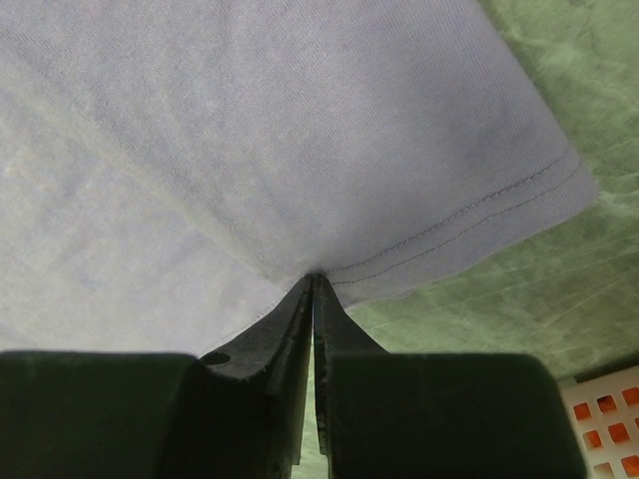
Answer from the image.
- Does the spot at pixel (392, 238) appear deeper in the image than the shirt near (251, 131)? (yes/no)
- yes
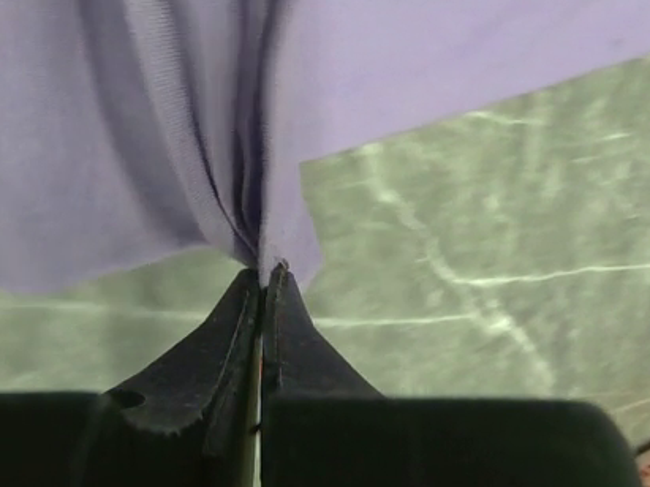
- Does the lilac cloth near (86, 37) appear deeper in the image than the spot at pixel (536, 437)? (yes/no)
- yes
